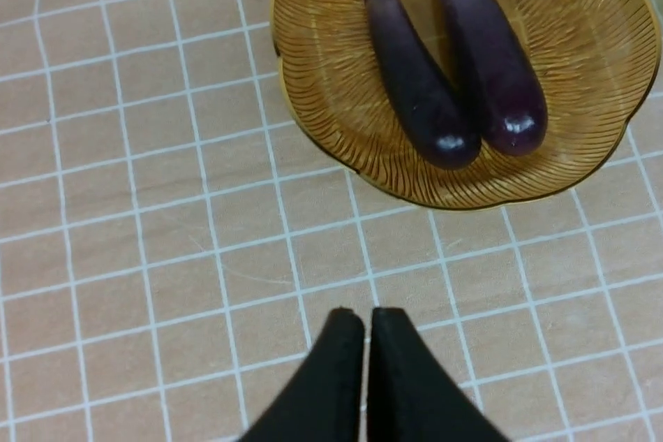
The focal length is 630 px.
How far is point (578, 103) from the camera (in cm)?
42.0
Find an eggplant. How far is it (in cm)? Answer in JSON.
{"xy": [504, 97], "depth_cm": 38.3}
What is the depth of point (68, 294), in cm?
41.2
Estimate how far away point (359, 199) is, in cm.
41.9
